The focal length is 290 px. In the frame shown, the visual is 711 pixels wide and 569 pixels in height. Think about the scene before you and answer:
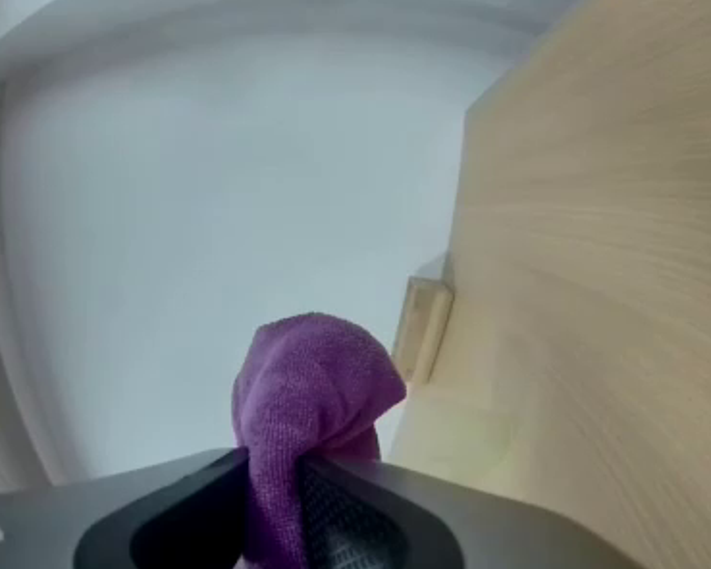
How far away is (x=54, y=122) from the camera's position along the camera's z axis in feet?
1.931

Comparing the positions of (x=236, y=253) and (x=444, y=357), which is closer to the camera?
(x=444, y=357)

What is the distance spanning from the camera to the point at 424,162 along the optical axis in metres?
0.654

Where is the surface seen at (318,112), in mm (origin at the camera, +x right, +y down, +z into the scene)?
(-69, -397, 626)

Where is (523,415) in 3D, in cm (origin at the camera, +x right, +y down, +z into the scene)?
(19.5, 14.2, 30.5)

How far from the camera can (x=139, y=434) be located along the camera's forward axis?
878 millimetres

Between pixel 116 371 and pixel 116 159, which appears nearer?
pixel 116 159

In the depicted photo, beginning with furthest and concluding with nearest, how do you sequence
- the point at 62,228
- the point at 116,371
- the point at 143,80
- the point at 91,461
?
the point at 91,461
the point at 116,371
the point at 62,228
the point at 143,80

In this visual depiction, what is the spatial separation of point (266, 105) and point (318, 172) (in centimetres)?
21.0

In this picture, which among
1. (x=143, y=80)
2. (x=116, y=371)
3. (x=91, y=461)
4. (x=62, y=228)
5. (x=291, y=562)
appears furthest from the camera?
(x=91, y=461)

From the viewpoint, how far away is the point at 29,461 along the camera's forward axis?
34.79 inches

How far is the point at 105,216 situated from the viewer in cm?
67.5

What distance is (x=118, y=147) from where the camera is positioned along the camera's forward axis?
0.628 metres

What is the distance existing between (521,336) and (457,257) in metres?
0.295

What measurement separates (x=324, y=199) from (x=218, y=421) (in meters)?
0.778

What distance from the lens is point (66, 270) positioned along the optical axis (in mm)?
714

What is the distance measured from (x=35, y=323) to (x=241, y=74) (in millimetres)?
1291

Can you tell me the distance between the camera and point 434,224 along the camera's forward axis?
68.7 cm

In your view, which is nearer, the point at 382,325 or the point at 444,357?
the point at 444,357

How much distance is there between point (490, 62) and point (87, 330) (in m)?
1.468

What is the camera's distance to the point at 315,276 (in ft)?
2.361

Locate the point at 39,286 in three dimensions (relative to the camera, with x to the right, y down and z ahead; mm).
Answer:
(-1222, -14, 728)

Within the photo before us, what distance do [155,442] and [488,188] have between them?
4.406 feet
